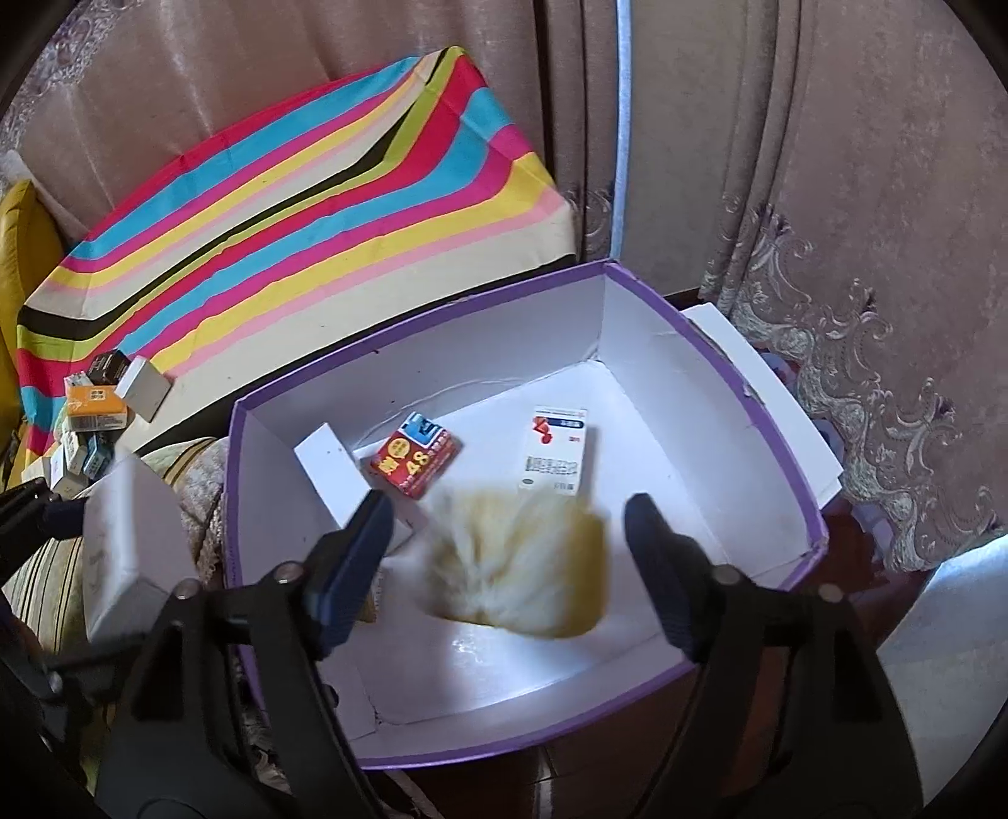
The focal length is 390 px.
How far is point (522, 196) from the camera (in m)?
0.329
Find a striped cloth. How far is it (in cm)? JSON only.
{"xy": [284, 208], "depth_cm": 43.3}
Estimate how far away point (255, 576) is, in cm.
17.6
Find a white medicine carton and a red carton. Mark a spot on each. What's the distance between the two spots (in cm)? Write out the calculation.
White medicine carton: at (555, 454), depth ≈ 26.3 cm
Red carton: at (416, 460), depth ≈ 28.4 cm
Difference across the image ≈ 10.1 cm
Depth difference = 28.4 − 26.3 = 2.1 cm
Distance = √(difference across the image² + depth difference²) = √(10.1² + 2.1²) = 10.3 cm
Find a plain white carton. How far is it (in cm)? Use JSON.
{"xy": [331, 473], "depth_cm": 24.2}
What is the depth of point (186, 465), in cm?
19.0
